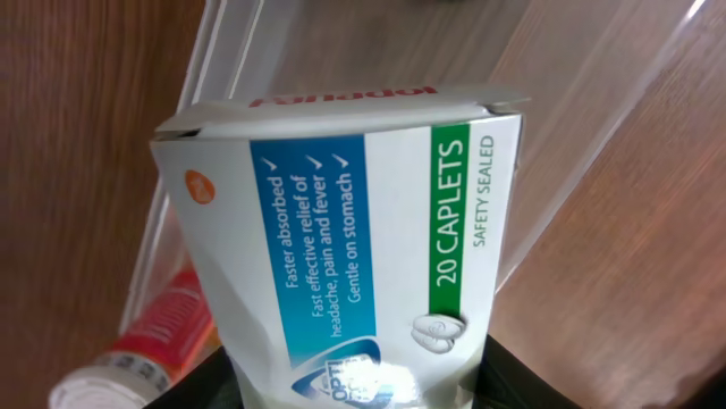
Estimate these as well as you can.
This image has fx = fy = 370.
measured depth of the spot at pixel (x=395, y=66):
21 cm
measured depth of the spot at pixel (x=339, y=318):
6 cm
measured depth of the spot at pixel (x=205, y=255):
6 cm
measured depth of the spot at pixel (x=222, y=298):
6 cm
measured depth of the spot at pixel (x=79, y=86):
21 cm
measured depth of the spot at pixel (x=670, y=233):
25 cm
